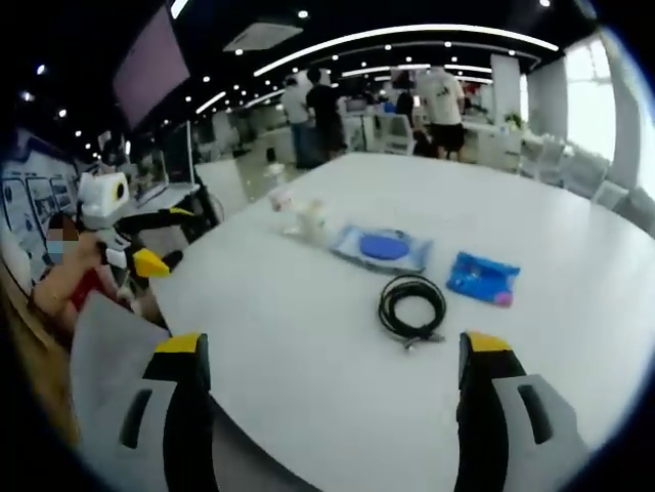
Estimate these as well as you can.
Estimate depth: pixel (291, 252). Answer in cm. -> approx. 48.3cm
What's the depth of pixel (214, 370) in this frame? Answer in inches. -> approx. 10.1in
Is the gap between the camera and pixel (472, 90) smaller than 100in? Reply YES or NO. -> NO
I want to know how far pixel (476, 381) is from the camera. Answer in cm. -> approx. 5.3cm
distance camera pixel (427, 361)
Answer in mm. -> approx. 235mm
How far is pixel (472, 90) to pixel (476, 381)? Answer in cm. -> approx. 584.9cm
